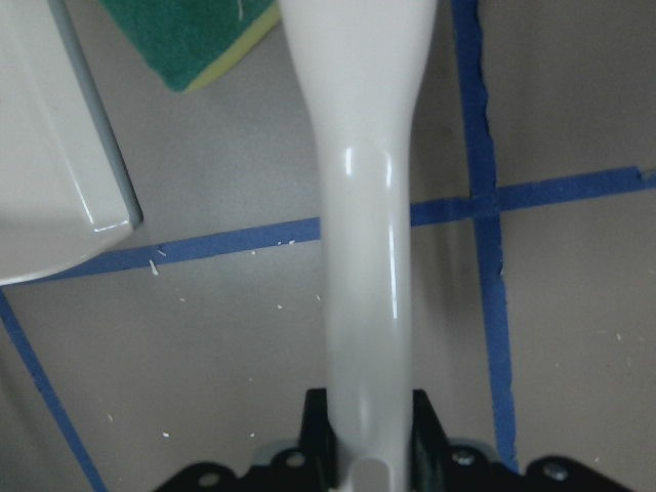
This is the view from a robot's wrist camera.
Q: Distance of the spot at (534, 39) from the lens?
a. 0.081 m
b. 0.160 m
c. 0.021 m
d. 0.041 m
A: b
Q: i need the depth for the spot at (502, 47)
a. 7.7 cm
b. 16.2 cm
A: b
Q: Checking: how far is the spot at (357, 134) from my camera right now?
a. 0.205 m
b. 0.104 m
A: b
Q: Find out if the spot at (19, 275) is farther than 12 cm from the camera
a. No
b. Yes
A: b
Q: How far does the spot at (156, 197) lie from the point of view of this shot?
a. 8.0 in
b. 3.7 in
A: a
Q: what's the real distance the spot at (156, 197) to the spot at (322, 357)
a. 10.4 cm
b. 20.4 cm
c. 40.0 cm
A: a
